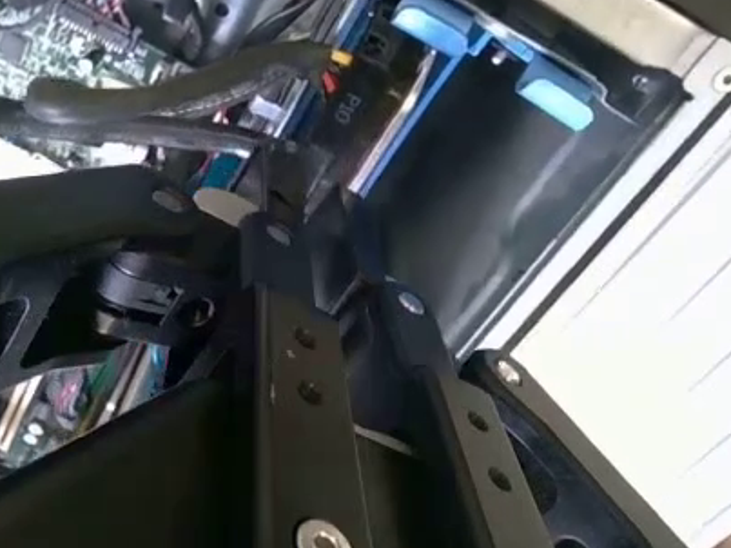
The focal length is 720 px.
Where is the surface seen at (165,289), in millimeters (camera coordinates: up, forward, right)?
(-2, 102, -29)

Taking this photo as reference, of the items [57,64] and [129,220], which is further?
[57,64]

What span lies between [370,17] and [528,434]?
0.095 meters

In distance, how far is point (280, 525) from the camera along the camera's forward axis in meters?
0.065

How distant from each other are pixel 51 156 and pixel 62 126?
192 millimetres

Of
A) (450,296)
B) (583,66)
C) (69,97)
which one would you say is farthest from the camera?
(450,296)

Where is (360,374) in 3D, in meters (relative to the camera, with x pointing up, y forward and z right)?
(-0.016, 0.114, -0.001)

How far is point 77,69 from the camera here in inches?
11.36

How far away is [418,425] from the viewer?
0.094m

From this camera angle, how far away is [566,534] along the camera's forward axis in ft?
0.335

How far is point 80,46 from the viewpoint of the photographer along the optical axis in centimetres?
28.3

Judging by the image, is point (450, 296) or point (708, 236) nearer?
point (450, 296)

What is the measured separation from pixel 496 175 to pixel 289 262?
0.130m

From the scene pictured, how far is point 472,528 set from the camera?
3.02 inches

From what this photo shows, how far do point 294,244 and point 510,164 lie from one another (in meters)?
0.121

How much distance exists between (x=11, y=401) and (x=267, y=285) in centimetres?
32.5

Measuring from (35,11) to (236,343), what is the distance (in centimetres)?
25.1

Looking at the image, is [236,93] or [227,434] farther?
[236,93]

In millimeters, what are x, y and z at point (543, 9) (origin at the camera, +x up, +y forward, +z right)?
(52, 144, 35)

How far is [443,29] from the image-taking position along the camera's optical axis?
0.148 metres

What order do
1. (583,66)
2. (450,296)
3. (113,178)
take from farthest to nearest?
1. (450,296)
2. (583,66)
3. (113,178)

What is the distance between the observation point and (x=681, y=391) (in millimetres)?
406

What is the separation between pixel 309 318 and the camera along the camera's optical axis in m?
0.097
